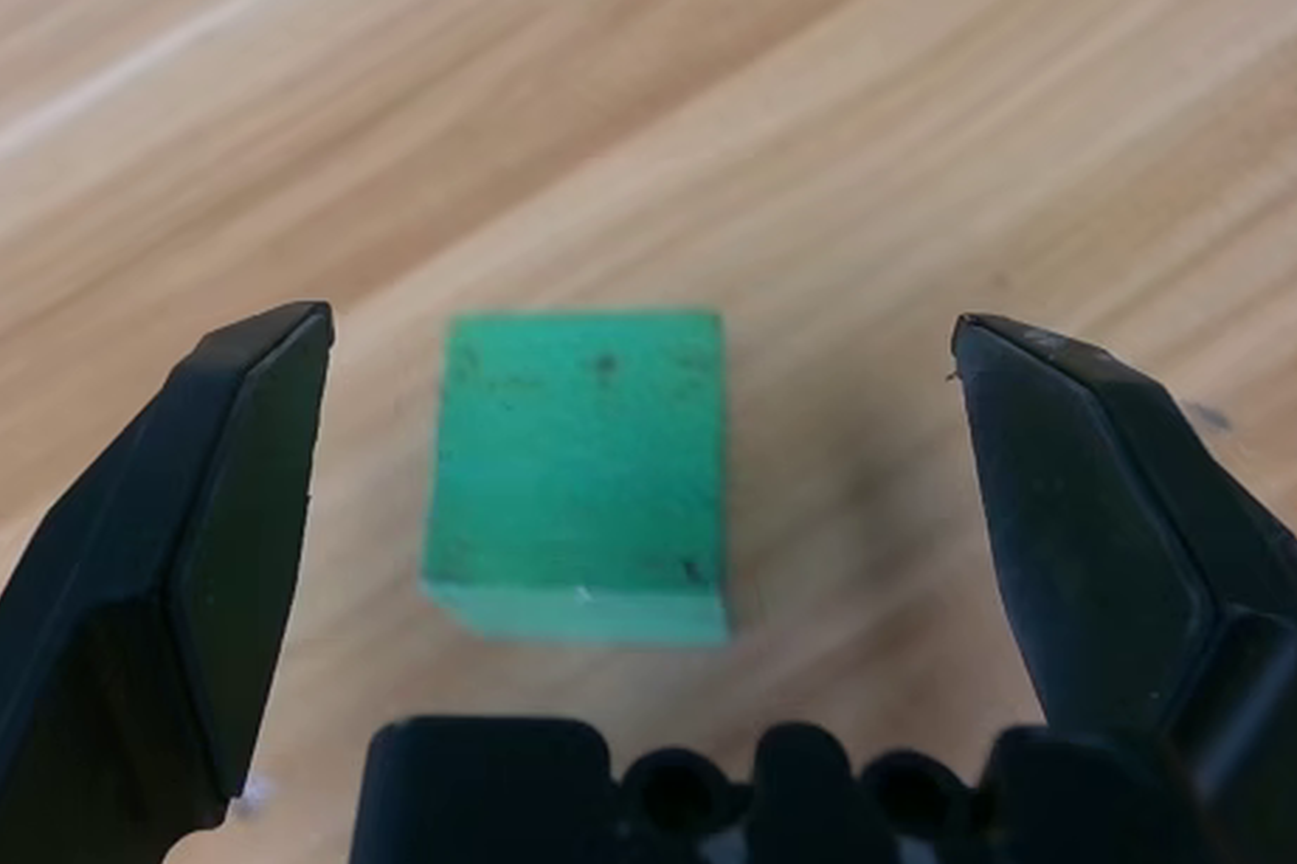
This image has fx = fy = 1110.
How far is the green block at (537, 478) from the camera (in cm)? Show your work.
Real size ~ 3.9 cm
Edge pixels: (431, 478), (727, 478)
Apparent size = 727 - 431 = 296 px
Distance from the camera = focal length * real size / apparent size = 1110 * 3.9 / 296 = 14.6 cm
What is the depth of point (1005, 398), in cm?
11.2
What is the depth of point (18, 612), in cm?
7.3
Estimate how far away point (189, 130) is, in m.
0.24
